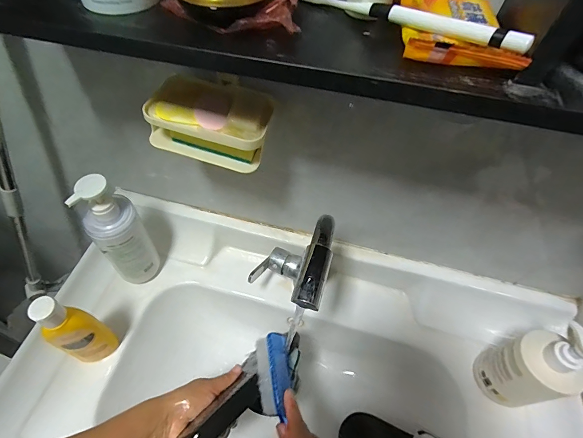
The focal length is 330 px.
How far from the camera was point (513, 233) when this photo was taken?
21.75 inches

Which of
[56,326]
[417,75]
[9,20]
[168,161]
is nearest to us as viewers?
[417,75]

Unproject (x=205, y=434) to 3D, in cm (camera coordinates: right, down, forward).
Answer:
(-9.6, 23.7, 35.7)

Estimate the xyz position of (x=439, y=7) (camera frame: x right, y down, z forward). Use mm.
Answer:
(112, -163, 271)

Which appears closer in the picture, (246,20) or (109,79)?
(246,20)

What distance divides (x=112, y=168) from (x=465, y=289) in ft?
2.134

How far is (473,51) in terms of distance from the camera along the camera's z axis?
0.732 ft

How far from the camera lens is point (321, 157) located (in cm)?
47.4

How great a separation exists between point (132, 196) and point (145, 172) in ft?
0.310

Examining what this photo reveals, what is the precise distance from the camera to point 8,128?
21.31 inches

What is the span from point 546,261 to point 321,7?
1.673 feet

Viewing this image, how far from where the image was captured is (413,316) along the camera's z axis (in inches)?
23.80

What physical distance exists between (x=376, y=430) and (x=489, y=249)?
34.2 cm

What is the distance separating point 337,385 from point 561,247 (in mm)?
415

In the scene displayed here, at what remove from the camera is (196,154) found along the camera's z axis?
375 millimetres

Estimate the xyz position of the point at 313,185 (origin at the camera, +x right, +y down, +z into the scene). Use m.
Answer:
(0.031, -0.051, 0.514)

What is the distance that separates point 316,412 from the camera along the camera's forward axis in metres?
0.620

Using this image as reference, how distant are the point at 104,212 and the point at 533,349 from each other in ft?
1.961

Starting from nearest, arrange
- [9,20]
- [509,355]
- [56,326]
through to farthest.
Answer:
[9,20]
[56,326]
[509,355]

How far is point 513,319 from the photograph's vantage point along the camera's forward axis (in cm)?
58.8

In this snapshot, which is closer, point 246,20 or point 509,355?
point 246,20

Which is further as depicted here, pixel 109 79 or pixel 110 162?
pixel 110 162

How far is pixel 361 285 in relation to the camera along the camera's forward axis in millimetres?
624
